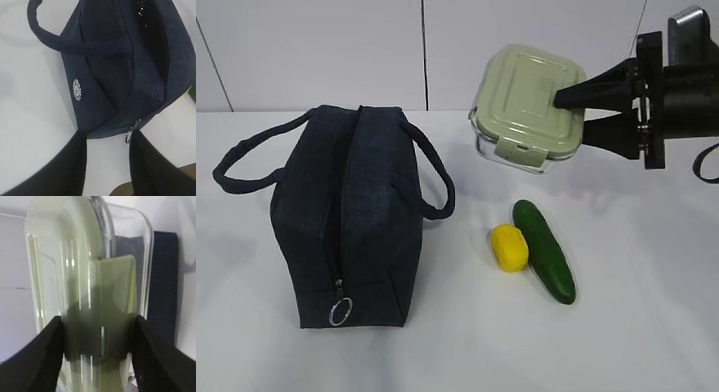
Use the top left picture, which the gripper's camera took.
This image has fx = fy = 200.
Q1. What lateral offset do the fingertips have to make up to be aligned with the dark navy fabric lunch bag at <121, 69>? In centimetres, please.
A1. right: 1.5

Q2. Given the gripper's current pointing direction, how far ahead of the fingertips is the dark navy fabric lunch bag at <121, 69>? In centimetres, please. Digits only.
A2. 11.1

